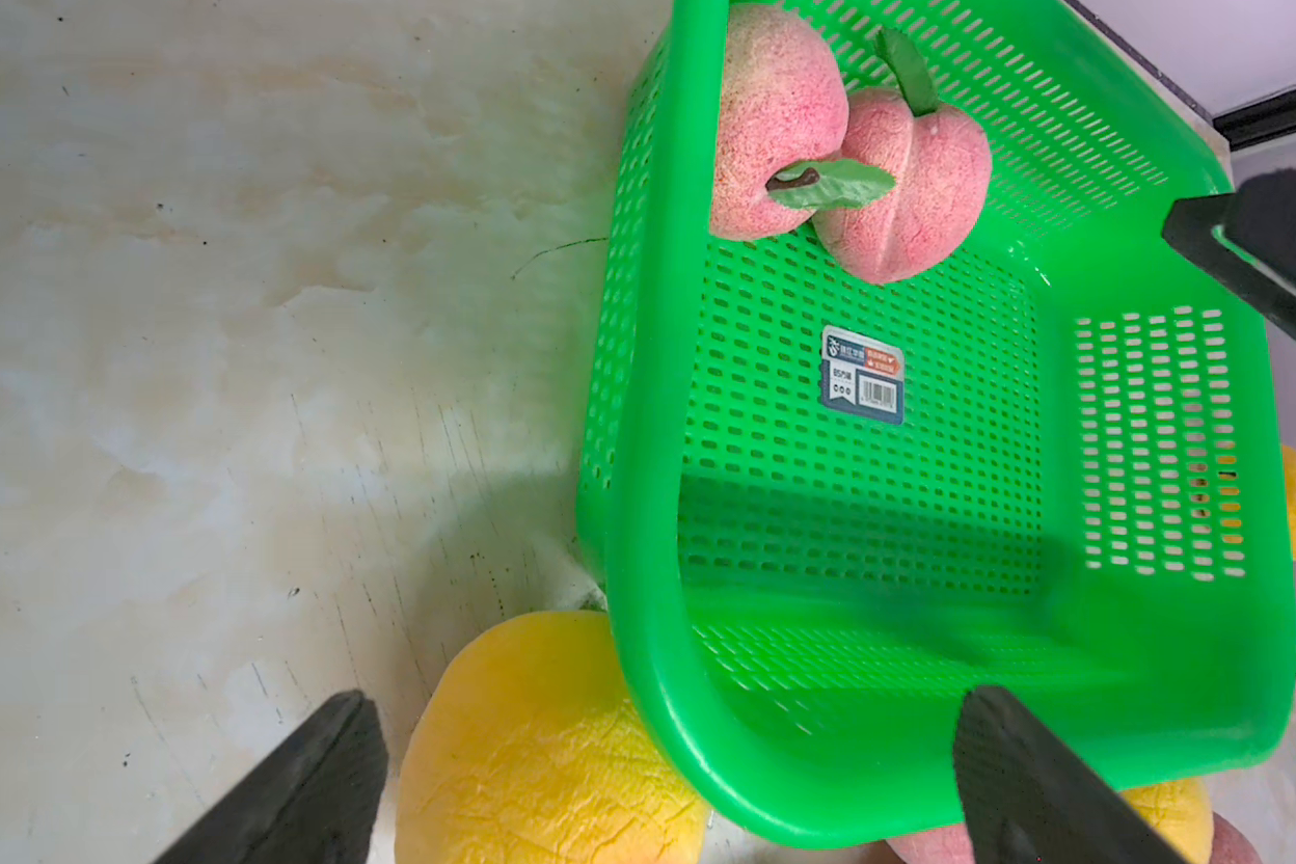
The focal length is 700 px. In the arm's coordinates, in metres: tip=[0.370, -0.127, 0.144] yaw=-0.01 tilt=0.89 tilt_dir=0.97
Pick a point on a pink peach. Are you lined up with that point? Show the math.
Pink peach: at (781, 74)
Spot straight below the gripper: (402, 619)
Offset right in the picture: about 0.081 m
Offset up in the picture: about 0.152 m
Picture right, in the arm's axes = (cos(yaw), sin(yaw)) = (cos(-0.01), sin(-0.01)) = (1.000, -0.010)
Picture up, in the arm's axes = (-sin(yaw), cos(yaw)) = (0.010, 1.000)
Move = offset right * picture right + offset up * picture up = 0.081 * (1.000, -0.010) + 0.152 * (0.010, 1.000) = (0.083, 0.151) m
Target = tip + move = (0.370, -0.127) + (0.083, 0.151) = (0.453, 0.024) m
Length of the move = sqrt(0.083^2 + 0.151^2) = 0.172 m
Lined up (within 0.02 m)? 0.172 >= 0.02, so no
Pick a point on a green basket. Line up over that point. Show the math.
Green basket: at (843, 567)
Spot straight below the gripper: (402, 619)
Offset right in the picture: about 0.179 m
Offset up in the picture: about 0.008 m
Picture right, in the arm's axes = (cos(yaw), sin(yaw)) = (cos(-0.01), sin(-0.01)) = (1.000, -0.010)
Picture up, in the arm's axes = (-sin(yaw), cos(yaw)) = (0.010, 1.000)
Move = offset right * picture right + offset up * picture up = 0.179 * (1.000, -0.010) + 0.008 * (0.010, 1.000) = (0.179, 0.006) m
Target = tip + move = (0.370, -0.127) + (0.179, 0.006) = (0.549, -0.121) m
Length of the move = sqrt(0.179^2 + 0.006^2) = 0.179 m
Already lined up (within 0.02 m)? 0.179 >= 0.02, so no
